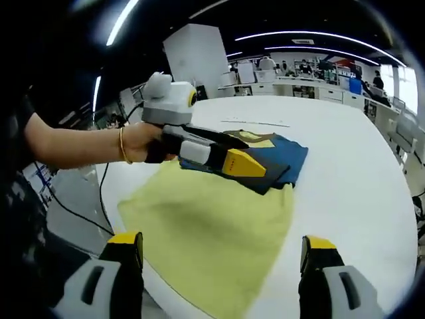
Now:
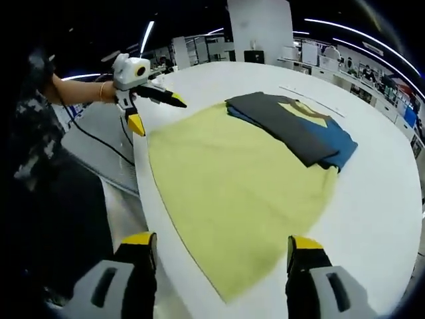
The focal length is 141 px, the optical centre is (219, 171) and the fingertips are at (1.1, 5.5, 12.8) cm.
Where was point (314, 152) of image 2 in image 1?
[266, 178]
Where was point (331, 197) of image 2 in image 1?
[291, 215]
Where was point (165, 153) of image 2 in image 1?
[138, 221]
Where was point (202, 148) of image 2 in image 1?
[168, 209]
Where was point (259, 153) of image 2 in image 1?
[216, 198]
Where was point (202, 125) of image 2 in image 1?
[161, 185]
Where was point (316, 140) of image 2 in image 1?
[266, 164]
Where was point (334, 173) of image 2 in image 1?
[289, 190]
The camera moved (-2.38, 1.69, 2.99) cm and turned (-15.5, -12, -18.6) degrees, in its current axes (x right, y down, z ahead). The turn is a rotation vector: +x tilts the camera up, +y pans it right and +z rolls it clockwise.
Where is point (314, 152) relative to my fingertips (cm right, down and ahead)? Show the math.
Match in image 1: (266, 178)
Lens distortion: too large to triangulate
Depth ~ 20.2 cm
Right of the camera ~ 16.5 cm
Down from the camera ~ -3.2 cm
Offset = (right, down, depth) - fingertips = (16.5, -3.2, 20.2) - (1.1, 5.5, 12.8) = (15.4, -8.7, 7.4) cm
Between the fingers? no
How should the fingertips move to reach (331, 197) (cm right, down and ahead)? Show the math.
Match in image 1: (291, 215)
Lens distortion: too large to triangulate
Depth ~ 15.1 cm
Right of the camera ~ 15.9 cm
Down from the camera ~ 3.7 cm
Offset = (right, down, depth) - fingertips = (15.9, 3.7, 15.1) - (1.1, 5.5, 12.8) = (14.8, -1.8, 2.3) cm
Between the fingers? no
